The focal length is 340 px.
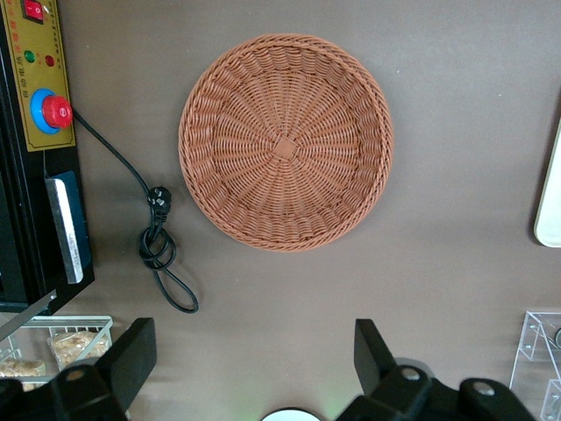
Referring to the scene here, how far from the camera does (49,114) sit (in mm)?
436

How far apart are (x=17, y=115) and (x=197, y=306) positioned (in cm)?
37.8

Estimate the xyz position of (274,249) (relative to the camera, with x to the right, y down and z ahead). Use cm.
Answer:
(-1.2, 5.1, 50.6)

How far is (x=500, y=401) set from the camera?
91mm

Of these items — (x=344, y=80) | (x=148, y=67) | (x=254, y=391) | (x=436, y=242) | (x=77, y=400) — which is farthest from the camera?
(x=254, y=391)

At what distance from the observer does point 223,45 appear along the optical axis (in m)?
0.482

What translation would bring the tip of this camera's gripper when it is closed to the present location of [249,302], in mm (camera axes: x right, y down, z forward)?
(-47, 100, 433)

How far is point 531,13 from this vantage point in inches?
18.01

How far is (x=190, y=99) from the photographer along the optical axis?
17.89 inches

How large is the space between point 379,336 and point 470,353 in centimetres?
60.0

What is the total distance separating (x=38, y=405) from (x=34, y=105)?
45.0cm

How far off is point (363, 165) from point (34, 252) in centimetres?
46.4

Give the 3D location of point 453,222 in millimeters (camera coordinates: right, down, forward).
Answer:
(274, 12, 543)

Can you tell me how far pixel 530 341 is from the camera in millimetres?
597

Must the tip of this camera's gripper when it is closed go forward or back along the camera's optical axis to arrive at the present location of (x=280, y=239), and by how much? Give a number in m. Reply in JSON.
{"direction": "forward", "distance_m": 0.348}

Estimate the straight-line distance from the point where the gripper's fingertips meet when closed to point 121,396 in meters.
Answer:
0.065

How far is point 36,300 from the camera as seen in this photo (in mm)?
462

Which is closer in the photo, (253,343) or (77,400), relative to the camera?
(77,400)

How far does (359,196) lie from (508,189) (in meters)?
0.243

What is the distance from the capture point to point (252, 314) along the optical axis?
23.76 inches

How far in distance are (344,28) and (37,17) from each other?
39.9cm

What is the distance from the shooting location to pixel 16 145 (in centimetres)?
41.0

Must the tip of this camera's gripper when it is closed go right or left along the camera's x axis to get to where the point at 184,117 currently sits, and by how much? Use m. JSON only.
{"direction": "left", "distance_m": 0.122}

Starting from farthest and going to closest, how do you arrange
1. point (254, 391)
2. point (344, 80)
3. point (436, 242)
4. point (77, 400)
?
point (254, 391) → point (436, 242) → point (344, 80) → point (77, 400)

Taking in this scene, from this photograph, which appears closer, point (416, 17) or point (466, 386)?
point (466, 386)

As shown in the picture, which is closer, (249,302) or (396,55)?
(396,55)

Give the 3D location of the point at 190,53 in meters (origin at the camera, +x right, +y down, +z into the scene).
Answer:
(-0.133, -0.232, 0.487)
